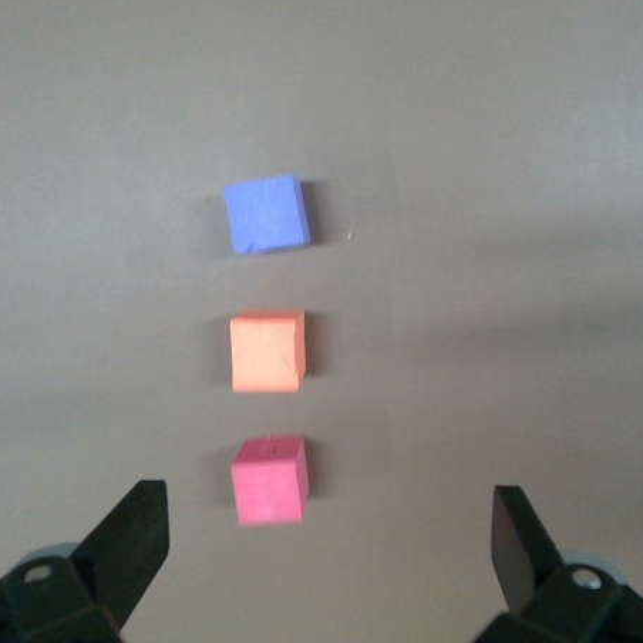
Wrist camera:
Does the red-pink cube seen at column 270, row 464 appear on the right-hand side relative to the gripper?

no

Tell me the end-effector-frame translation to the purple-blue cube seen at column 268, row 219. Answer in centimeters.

left 7.3 cm, then up 11.0 cm, then forward 31.6 cm

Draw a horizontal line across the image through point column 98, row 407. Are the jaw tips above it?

no

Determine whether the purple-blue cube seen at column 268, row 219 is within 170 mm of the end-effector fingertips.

no

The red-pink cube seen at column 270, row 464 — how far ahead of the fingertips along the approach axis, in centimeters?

33.3 cm

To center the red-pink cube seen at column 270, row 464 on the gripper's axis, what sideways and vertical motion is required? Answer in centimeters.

left 7.7 cm, then down 11.1 cm

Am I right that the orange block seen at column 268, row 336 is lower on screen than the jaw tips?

no

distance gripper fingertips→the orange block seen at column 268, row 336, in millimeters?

332 mm

